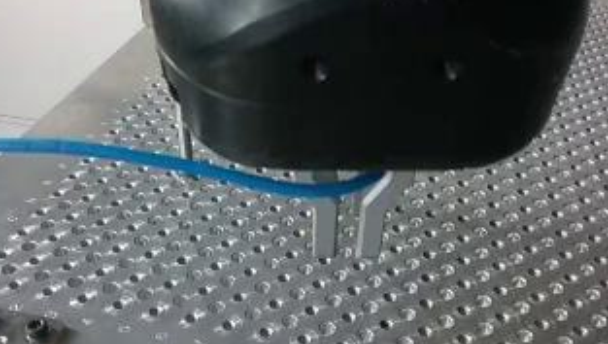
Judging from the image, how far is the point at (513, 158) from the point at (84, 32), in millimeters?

about 1341 millimeters

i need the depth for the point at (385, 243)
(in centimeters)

about 35.5 centimeters

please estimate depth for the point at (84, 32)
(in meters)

about 1.522 meters

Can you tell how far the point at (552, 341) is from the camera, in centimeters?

about 30.0 centimeters

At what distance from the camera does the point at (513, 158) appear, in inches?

about 17.3 inches

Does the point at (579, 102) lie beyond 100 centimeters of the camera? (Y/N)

N

